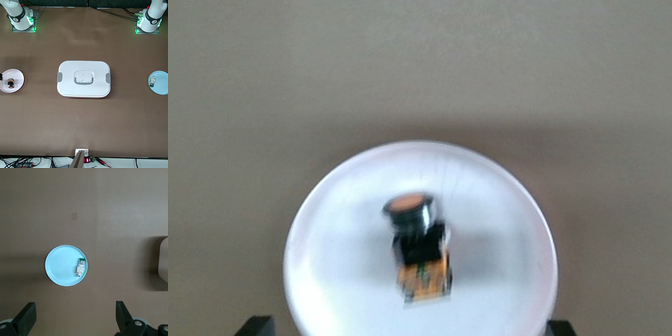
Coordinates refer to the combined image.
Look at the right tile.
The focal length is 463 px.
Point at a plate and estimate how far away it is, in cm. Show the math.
Position in the image: (336, 327)
Edge pixels: (284, 270), (558, 270)
Apparent size = 558 - 284 = 274 px
Physical size ≈ 18.9 cm
Distance = focal length · physical size / apparent size = 463 · 18.9 / 274 = 31.9 cm
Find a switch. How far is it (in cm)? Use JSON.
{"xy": [418, 250], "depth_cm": 29.8}
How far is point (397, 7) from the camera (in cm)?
29.9
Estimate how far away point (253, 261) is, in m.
0.337
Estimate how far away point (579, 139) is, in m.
0.313
